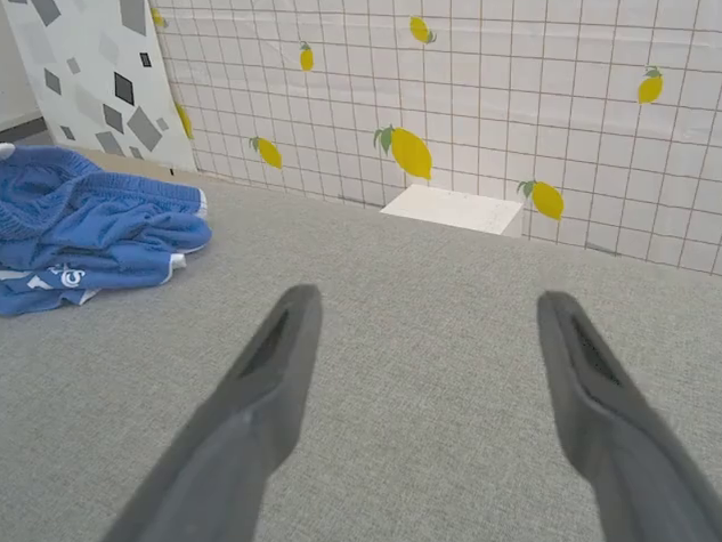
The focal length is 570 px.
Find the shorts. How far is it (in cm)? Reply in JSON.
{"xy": [45, 236], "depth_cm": 35.5}
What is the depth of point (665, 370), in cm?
29.9
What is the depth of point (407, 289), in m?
0.374
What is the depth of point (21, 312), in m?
0.373
